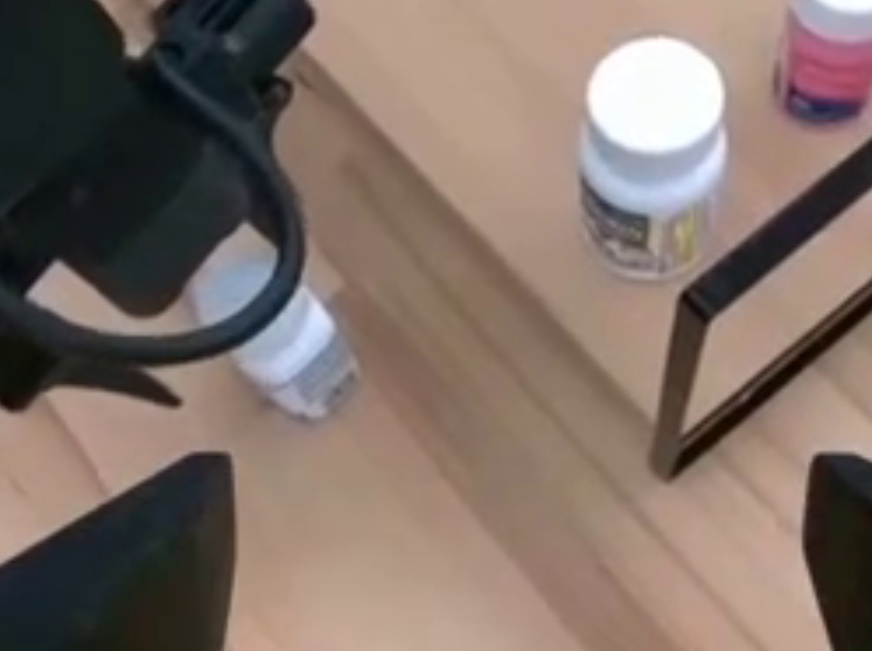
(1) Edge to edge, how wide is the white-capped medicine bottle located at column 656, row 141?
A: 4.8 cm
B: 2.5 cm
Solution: A: 4.8 cm
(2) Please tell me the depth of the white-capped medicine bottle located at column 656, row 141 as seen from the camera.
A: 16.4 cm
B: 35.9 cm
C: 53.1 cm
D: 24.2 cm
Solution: B: 35.9 cm
